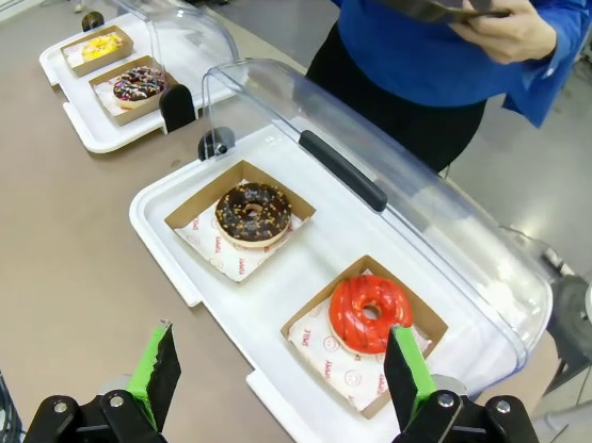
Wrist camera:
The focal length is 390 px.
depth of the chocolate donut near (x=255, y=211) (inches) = 18.9
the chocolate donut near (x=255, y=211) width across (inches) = 3.6
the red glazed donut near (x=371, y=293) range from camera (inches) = 16.0
